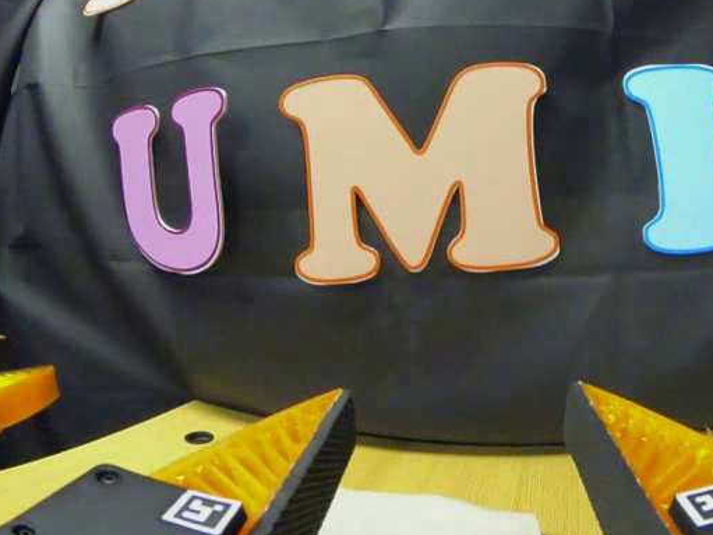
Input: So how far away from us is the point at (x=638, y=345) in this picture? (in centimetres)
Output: 50.1
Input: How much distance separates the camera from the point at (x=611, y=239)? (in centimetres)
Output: 49.7
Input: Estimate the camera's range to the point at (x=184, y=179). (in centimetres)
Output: 72.9
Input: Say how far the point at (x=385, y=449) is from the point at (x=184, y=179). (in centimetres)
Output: 61.0
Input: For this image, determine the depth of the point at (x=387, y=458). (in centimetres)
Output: 66.4
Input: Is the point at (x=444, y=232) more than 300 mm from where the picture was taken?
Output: Yes
